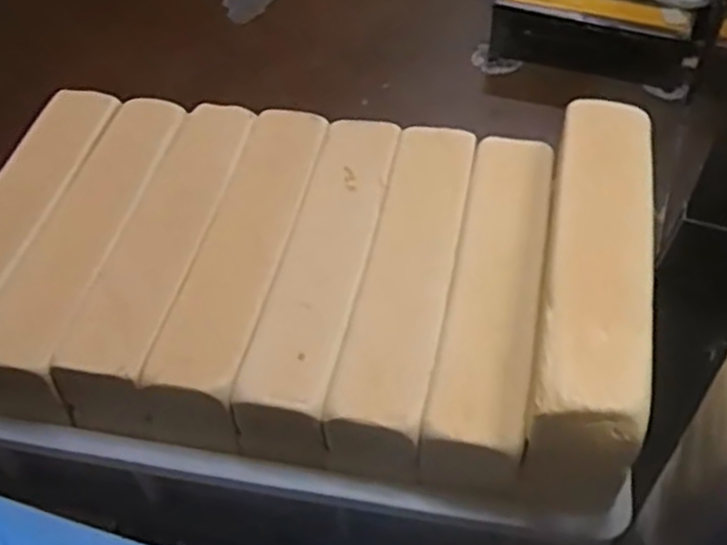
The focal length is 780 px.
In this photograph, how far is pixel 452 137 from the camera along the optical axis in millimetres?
777

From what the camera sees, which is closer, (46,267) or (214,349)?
(214,349)

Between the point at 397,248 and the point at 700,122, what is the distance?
2.247ft

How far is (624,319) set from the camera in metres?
0.549

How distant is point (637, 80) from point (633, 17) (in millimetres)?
170

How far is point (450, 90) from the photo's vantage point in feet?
7.086

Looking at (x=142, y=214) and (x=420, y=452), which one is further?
(x=142, y=214)

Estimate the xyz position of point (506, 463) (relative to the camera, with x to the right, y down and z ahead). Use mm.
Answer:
(111, 148, 600)

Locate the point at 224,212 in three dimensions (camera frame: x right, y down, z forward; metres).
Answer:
(-0.133, -0.058, 0.743)

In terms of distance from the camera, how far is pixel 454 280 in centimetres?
66.8

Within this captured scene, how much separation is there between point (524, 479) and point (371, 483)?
12.4 cm

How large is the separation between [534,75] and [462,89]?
19.7 centimetres

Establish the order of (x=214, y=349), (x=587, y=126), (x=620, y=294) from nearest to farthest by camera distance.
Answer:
(x=620, y=294) → (x=214, y=349) → (x=587, y=126)

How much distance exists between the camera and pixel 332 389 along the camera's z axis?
601 mm

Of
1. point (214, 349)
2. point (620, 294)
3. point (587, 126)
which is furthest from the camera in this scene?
point (587, 126)

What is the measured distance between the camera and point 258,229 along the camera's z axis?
726 millimetres

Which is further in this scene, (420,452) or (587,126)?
(587,126)

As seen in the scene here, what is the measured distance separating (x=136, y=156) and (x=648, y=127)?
1.605ft

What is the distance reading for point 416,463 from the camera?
0.612 metres

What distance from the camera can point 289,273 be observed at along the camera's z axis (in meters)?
0.684

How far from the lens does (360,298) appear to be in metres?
0.661

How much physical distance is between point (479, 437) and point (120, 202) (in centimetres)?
41.3

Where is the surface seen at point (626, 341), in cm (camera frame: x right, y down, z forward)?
(18.3, 4.8, 53.8)
